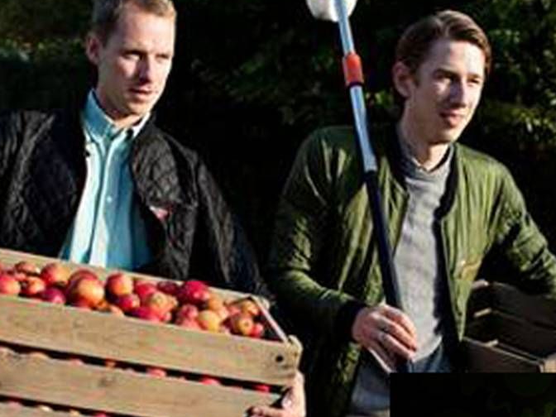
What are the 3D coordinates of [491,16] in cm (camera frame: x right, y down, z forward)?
(99, -89, 594)

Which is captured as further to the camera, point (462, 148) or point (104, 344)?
point (462, 148)

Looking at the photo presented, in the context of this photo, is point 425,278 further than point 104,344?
Yes

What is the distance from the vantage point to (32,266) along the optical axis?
8.87 feet

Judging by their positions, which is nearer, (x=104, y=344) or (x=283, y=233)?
(x=104, y=344)

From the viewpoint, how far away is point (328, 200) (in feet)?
9.82

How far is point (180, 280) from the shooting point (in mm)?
2851

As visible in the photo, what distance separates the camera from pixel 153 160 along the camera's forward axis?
9.34ft

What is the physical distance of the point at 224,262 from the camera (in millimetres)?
2917

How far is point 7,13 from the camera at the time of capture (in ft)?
64.4

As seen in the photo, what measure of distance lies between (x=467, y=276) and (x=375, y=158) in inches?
14.4

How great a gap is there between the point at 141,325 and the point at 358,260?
0.71 metres

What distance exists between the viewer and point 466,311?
3.26 m

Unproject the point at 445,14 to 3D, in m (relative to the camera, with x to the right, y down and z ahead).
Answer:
(0.40, -0.46, 3.05)

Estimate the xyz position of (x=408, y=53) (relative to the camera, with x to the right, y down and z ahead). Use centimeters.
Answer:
(31, -37, 307)

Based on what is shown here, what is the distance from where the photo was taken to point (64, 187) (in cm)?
276

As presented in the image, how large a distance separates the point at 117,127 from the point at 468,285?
93cm

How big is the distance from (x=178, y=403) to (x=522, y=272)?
1.19 meters

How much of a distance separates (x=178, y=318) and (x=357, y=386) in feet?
1.96

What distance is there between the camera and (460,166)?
3110mm

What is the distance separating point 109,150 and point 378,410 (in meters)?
0.88
